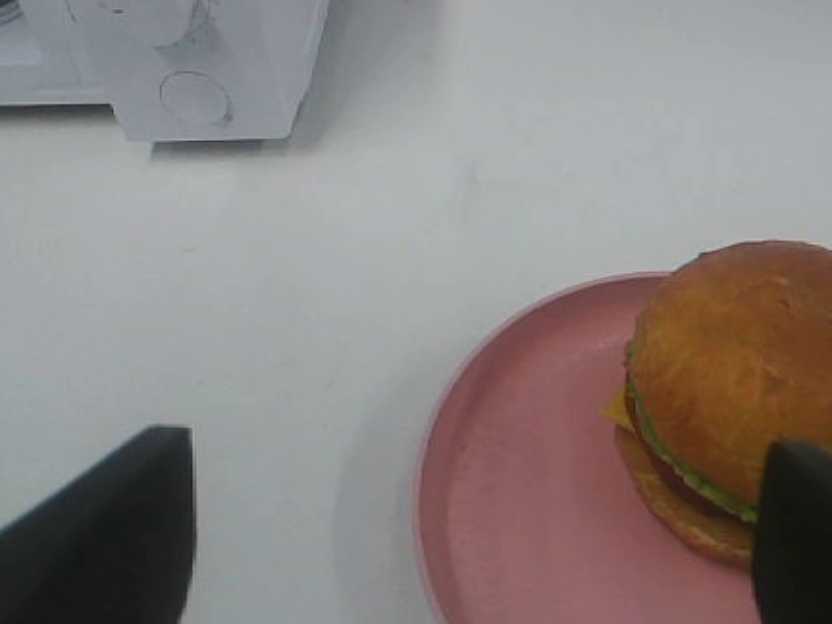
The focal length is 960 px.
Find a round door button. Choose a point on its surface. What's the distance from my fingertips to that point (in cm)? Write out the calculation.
Where the fingertips would meet: pixel (486, 500), depth ~ 12.0 cm
Round door button: pixel (191, 97), depth ~ 50.5 cm
Ahead = object depth - fingertip depth = 50.5 - 12.0 = 38.5 cm
Right of the fingertips ~ -15.4 cm
Down from the fingertips ~ -11.1 cm
Straight-line distance = sqrt(ahead**2 + right**2 + down**2) = sqrt(38.5**2 + (-15.4)**2 + (-11.1)**2) = 42.9 cm
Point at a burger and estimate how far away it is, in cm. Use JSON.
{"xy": [769, 341], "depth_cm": 30.3}
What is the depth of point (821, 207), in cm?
47.3
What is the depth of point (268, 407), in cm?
41.6
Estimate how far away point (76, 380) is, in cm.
43.6
